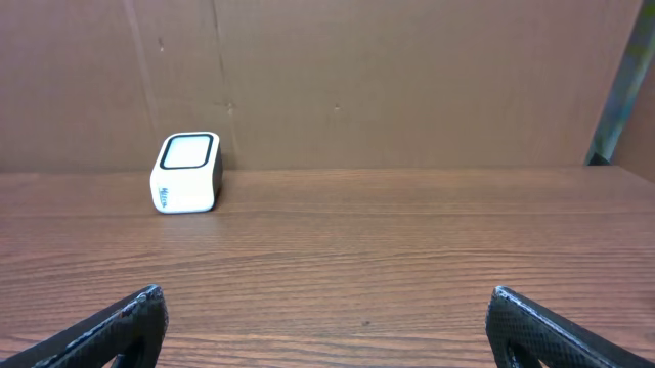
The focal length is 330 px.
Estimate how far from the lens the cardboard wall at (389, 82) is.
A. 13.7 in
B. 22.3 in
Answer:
B.
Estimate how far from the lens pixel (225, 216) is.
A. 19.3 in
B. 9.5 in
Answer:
A.
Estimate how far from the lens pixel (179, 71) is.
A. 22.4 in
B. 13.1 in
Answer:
A.
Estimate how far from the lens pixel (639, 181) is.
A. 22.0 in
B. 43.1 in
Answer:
A.
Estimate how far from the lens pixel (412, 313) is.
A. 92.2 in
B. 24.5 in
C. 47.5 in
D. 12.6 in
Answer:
D.
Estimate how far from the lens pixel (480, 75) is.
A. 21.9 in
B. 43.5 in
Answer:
A.
